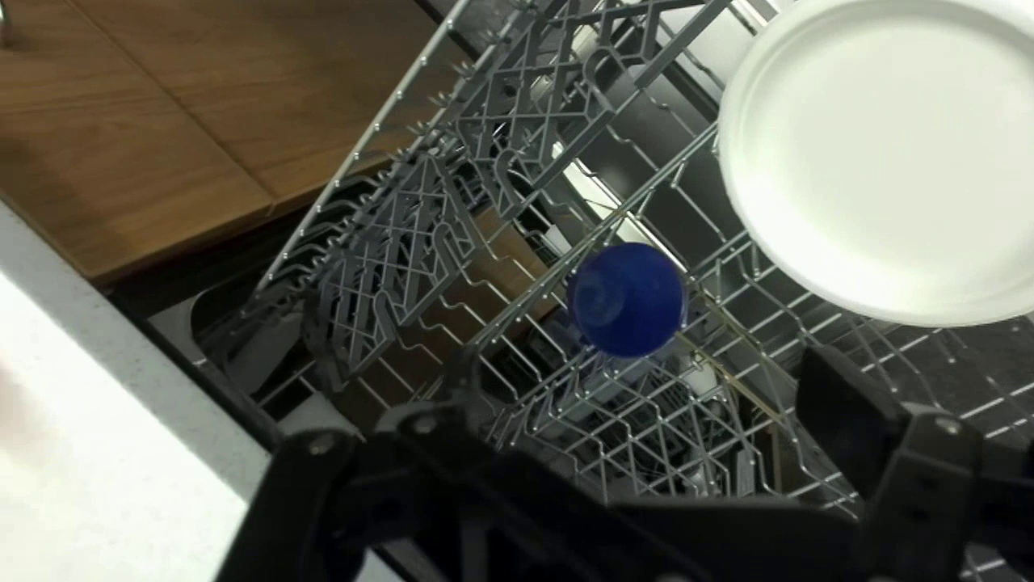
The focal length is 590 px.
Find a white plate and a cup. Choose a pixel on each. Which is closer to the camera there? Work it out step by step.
White plate: at (880, 162), depth ≈ 29.8 cm
Cup: at (627, 301), depth ≈ 40.7 cm
Compare the depths: 29.8 < 40.7
Answer: white plate
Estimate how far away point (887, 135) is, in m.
0.29
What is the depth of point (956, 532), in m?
0.08
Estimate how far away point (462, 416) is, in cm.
12.5
